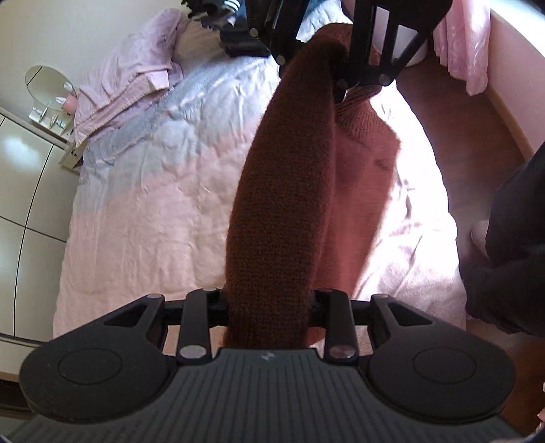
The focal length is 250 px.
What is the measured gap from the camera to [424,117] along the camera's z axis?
0.934 m

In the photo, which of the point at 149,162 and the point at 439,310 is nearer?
the point at 439,310

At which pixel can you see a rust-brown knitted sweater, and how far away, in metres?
(282, 191), 0.100 metres

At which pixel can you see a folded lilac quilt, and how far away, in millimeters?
(136, 75), 765 millimeters

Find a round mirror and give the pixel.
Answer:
[47,81]

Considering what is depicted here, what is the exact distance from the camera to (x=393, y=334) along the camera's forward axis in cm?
6.3

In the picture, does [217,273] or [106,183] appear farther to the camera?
[106,183]

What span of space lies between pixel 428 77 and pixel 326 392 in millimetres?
1436

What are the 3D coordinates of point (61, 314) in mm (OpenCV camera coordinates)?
(-904, 421, 769)

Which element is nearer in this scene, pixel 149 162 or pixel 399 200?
pixel 399 200

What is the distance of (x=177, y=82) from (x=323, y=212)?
973 millimetres

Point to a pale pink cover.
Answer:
[143, 222]

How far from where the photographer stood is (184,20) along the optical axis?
2.763ft

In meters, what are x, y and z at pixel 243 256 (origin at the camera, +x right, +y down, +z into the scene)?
(-0.010, 0.015, 0.100)

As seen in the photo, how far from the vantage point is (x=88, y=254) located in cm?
78.9

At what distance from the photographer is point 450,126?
2.808 feet

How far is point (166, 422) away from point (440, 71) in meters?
1.505

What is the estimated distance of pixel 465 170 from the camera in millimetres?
784

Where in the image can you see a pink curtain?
(466, 41)

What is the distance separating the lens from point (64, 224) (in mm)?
1656

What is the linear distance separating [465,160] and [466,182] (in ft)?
0.343

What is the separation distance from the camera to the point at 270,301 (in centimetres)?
9.4
